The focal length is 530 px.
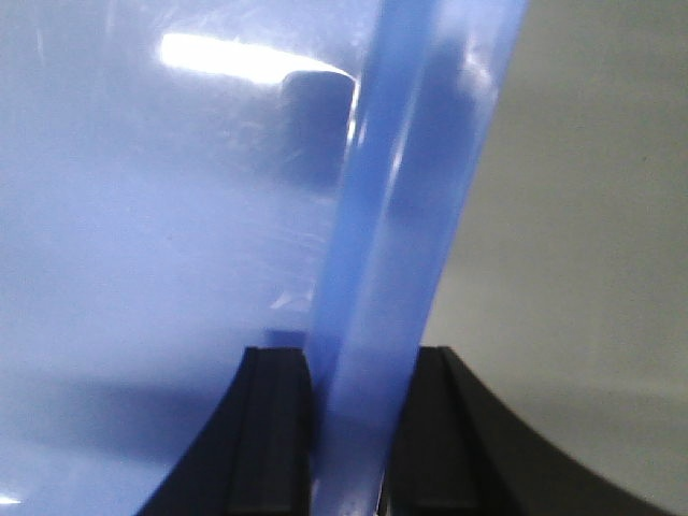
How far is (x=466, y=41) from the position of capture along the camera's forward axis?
9.4cm

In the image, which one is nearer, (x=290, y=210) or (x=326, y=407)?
(x=326, y=407)

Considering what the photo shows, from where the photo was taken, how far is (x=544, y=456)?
0.237 ft

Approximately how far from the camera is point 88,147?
0.427ft

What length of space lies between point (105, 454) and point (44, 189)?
0.077 meters

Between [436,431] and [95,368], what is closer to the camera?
[436,431]

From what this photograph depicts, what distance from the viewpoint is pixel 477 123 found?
0.323 feet

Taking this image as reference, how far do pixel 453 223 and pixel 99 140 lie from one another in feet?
0.287

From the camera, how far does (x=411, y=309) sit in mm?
95

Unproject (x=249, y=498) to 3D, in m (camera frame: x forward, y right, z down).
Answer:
(0.068, -0.012, 0.033)

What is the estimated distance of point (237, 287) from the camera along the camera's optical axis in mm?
141

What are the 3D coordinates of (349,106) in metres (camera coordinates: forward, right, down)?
(0.130, 0.002, -0.033)

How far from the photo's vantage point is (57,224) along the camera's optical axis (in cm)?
13.5

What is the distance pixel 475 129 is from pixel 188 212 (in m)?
0.074

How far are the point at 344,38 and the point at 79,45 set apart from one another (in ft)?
0.203

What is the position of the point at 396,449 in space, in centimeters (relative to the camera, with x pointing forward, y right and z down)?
(8.3, 0.8, 3.3)

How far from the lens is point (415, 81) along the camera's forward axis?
0.099 metres

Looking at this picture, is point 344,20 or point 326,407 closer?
point 326,407

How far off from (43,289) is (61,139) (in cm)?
4.0

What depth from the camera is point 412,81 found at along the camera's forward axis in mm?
104

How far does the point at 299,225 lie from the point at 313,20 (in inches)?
1.94
